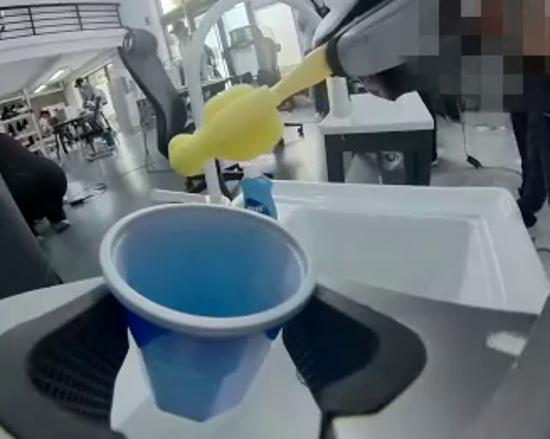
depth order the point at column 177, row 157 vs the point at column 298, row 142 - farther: point at column 298, row 142
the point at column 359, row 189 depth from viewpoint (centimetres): 49
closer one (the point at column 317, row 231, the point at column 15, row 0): point at column 317, row 231
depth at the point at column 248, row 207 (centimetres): 43
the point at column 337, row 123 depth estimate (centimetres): 95
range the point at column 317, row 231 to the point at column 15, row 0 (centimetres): 628
